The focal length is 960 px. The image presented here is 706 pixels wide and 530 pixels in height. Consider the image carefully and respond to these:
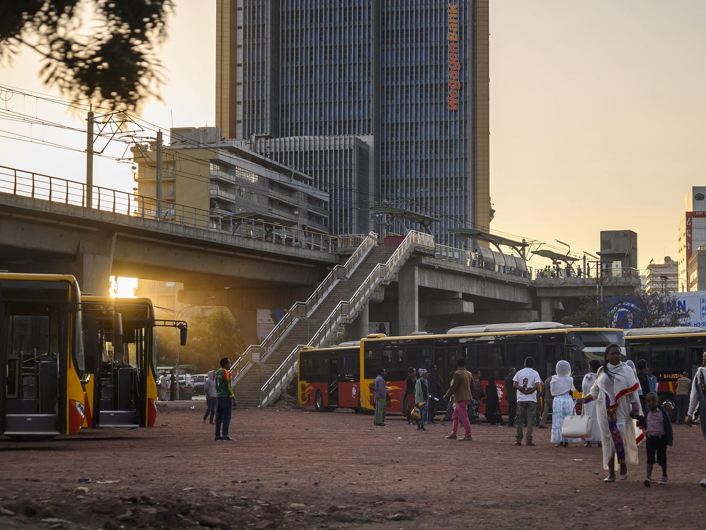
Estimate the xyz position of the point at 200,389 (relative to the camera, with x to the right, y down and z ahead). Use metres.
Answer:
(-10.21, 8.32, 64.42)

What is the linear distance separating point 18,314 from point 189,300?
44.1 m

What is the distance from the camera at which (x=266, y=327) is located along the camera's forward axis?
217ft

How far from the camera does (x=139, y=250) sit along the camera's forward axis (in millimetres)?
41793

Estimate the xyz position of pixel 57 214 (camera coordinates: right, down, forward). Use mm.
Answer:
(-10861, -1838, 35426)

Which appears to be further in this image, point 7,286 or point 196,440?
point 196,440

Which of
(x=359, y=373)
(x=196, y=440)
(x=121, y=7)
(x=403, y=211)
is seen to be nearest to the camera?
(x=121, y=7)

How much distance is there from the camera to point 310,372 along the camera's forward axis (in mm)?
38818

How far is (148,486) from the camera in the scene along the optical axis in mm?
10360

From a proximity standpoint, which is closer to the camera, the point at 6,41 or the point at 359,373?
the point at 6,41

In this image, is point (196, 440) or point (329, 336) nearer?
point (196, 440)

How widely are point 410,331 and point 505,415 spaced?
2529cm

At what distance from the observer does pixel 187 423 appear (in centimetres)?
2861

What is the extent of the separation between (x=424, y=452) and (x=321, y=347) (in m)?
26.3

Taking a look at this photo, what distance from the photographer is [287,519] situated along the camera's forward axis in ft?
28.6

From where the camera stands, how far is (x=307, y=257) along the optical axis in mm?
52075

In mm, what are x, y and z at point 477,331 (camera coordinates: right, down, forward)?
(4019, 2155, 31012)

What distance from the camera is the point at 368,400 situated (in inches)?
1363

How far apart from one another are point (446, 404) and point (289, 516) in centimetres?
2312

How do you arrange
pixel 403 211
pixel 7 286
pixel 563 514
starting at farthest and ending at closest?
1. pixel 403 211
2. pixel 7 286
3. pixel 563 514

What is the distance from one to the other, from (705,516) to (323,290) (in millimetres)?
41486

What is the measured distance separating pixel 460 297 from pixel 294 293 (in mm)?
13306

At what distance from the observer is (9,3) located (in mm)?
7694
